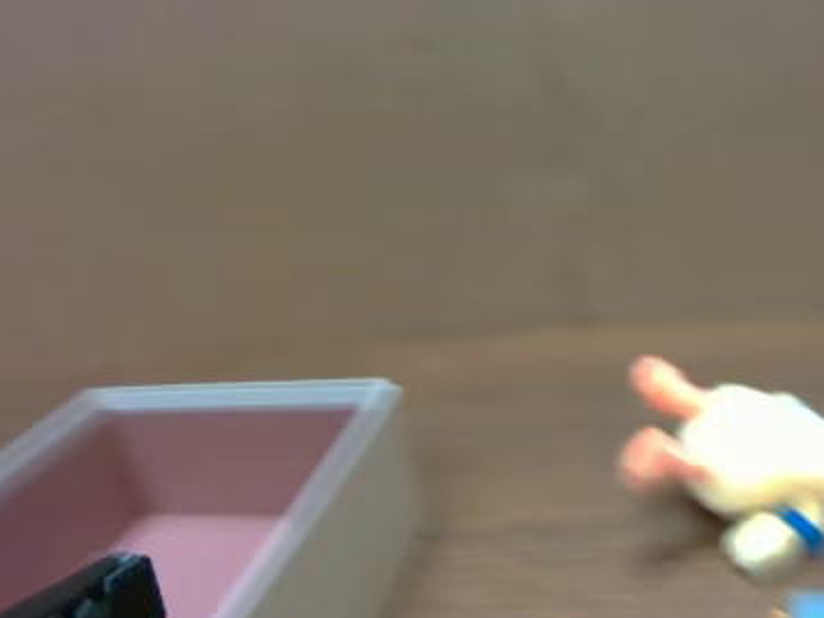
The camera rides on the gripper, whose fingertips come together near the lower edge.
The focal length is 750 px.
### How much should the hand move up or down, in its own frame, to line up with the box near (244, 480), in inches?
Down 7.8 in.

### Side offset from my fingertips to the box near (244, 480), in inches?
Left 6.2 in.

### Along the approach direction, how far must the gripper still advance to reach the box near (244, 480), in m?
0.292 m.

